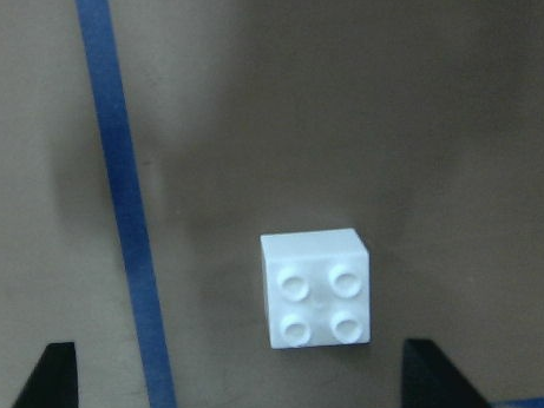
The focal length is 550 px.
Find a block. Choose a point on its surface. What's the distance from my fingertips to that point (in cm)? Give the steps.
Where the fingertips would meet: pixel (242, 347), depth ≈ 16.0 cm
Block: pixel (315, 287), depth ≈ 16.7 cm
Ahead = object depth − fingertip depth = 16.7 − 16.0 = 0.7 cm
Right of the fingertips ≈ 2.3 cm
Down from the fingertips ≈ -1.6 cm
Total distance = √(ahead² + right² + down²) = √(0.7² + 2.3² + (-1.6)²) = 2.9 cm
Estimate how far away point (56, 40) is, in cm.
16.4
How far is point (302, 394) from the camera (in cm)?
19.6
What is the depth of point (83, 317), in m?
0.189
